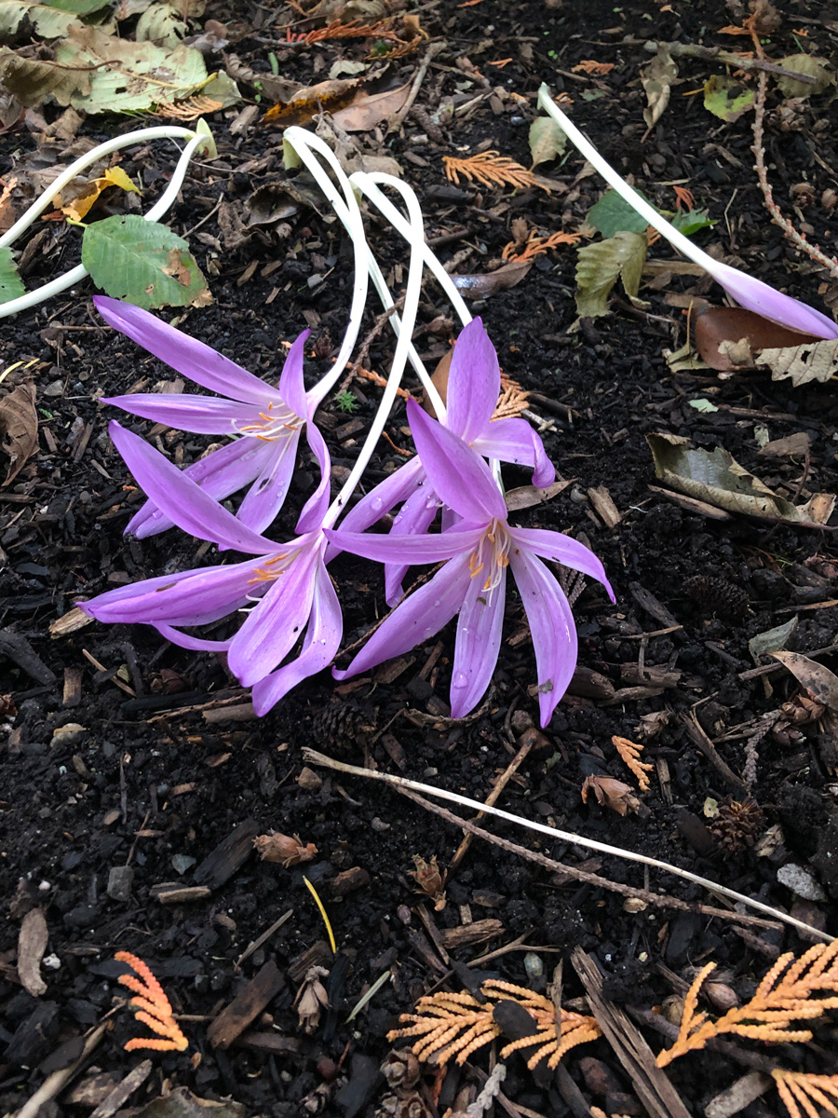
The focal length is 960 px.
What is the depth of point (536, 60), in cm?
45.9
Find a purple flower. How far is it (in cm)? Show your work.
Position in the image: (476, 577)
Edge pixels: (409, 402), (543, 725)
Span in pixels = √((543 − 409)² + (725 − 402)²) = 350 px
Actual span ≈ 9.4 cm
Depth = focal length × actual span / span in pixels = 960 × 9.4 / 350 = 25.8 cm
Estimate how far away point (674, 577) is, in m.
0.309
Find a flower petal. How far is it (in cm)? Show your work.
Position in the image: (184, 353)
Edge pixels: (93, 300), (269, 401)
Span in pixels = √((269 − 93)² + (401 − 300)²) = 203 px
Actual span ≈ 5.9 cm
Depth = focal length × actual span / span in pixels = 960 × 5.9 / 203 = 27.9 cm
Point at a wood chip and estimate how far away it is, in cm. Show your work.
Position in the image: (246, 1006)
Edge pixels: (211, 1044), (278, 971)
Span in pixels = √((278 − 211)² + (1044 − 971)²) = 99 px
Actual span ≈ 2.5 cm
Depth = focal length × actual span / span in pixels = 960 × 2.5 / 99 = 24.2 cm
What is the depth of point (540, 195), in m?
0.411
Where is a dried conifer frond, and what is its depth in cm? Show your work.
Position in the image: (481, 1028)
Edge pixels: (387, 1034), (598, 1028)
Span in pixels = √((598 − 387)² + (1034 − 1028)²) = 211 px
Actual span ≈ 5.2 cm
Depth = focal length × actual span / span in pixels = 960 × 5.2 / 211 = 23.7 cm
